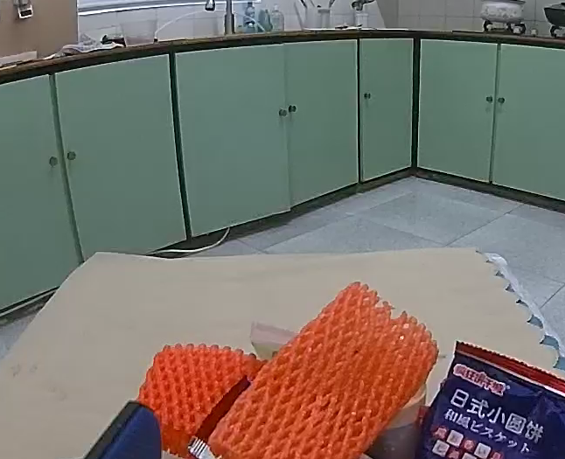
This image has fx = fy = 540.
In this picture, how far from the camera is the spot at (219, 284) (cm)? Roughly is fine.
64 centimetres.
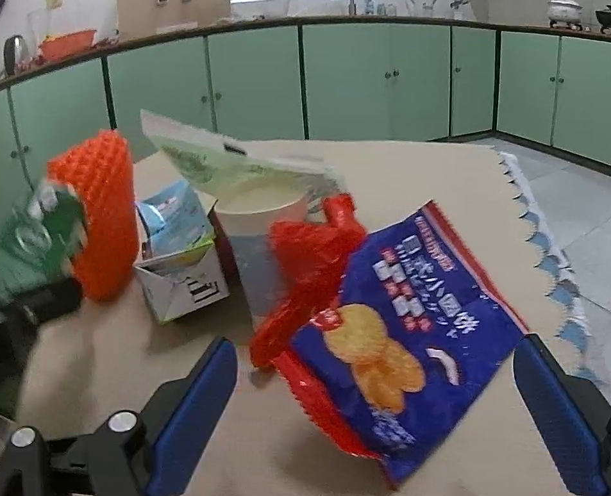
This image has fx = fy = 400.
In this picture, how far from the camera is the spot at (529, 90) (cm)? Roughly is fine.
196 centimetres.
